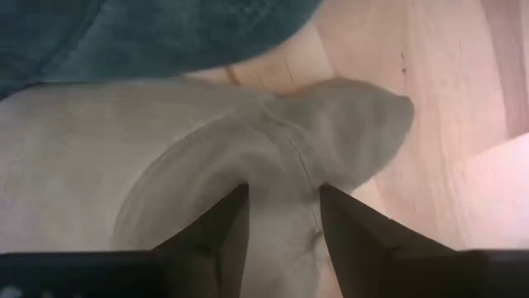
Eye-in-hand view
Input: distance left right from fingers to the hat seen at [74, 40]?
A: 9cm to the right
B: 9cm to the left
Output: B
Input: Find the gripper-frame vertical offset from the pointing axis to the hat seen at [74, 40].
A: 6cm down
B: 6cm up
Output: B
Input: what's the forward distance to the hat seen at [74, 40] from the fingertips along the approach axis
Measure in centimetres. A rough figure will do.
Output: 2cm
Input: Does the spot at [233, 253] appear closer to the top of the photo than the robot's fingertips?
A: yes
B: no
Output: B
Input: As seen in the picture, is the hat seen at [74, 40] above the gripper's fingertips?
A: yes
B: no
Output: A
